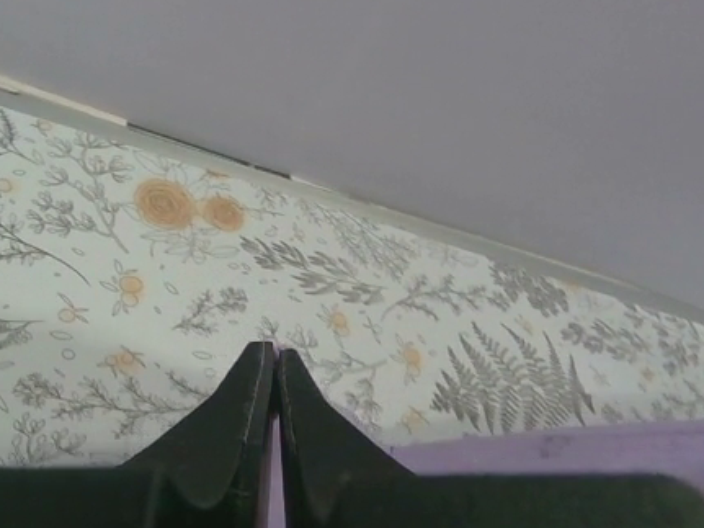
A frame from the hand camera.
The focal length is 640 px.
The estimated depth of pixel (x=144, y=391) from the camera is 33.5 cm.
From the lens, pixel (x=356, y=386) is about 40.8 cm away.
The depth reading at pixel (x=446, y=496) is 3.4 cm.
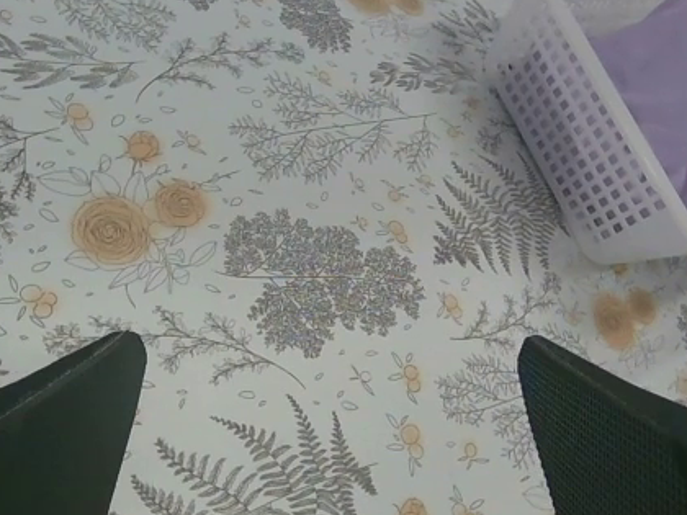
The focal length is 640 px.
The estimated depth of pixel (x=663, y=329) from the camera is 51.1 cm.
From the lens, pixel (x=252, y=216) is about 37.2 cm away.
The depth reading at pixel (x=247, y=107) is 40.1 cm.
